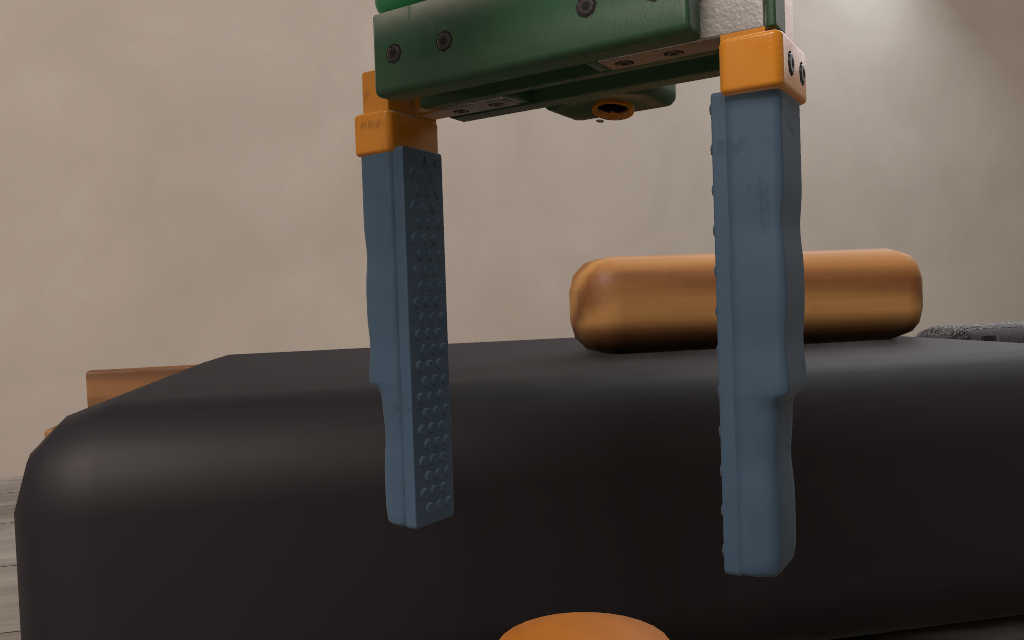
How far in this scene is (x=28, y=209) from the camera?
2073 mm

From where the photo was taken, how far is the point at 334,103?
2.237 meters

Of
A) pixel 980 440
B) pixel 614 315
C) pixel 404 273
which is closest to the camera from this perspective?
pixel 404 273

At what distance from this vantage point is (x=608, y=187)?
7.924 feet

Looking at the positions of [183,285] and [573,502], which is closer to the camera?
[573,502]

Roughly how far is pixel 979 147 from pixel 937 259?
15.60 inches

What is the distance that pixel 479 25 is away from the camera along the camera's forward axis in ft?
0.617

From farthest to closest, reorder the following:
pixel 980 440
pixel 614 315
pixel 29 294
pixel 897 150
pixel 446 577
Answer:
pixel 897 150, pixel 29 294, pixel 614 315, pixel 980 440, pixel 446 577

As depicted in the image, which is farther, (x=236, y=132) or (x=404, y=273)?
(x=236, y=132)

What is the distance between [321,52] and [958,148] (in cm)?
200.6

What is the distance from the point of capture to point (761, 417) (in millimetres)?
168

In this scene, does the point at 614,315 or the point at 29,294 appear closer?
the point at 614,315

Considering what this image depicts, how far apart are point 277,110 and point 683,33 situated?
86.57 inches

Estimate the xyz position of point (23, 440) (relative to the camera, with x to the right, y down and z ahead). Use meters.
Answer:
(-1.220, 0.301, 2.079)

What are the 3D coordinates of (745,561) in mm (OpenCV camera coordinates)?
(48, 49, 170)

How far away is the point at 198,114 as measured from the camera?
85.02 inches

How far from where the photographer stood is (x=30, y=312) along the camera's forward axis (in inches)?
81.81

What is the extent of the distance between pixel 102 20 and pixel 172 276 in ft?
2.183

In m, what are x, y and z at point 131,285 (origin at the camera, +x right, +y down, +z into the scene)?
(-0.973, -0.088, 2.130)

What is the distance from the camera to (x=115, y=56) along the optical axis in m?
2.113

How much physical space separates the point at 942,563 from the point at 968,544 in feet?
0.045

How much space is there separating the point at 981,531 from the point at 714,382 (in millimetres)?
126

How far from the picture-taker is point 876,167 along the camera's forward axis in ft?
8.576
